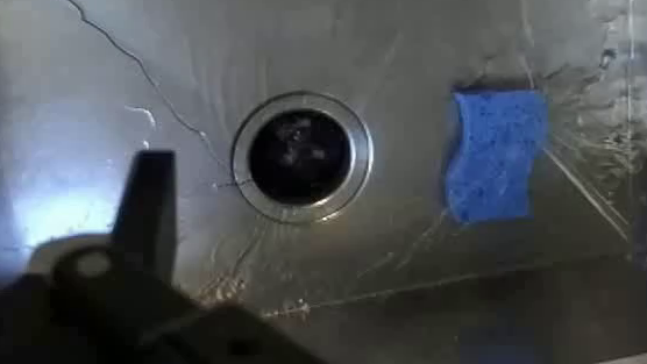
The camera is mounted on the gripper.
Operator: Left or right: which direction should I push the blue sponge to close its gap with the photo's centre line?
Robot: Left.
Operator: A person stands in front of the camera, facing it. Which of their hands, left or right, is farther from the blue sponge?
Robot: Right.
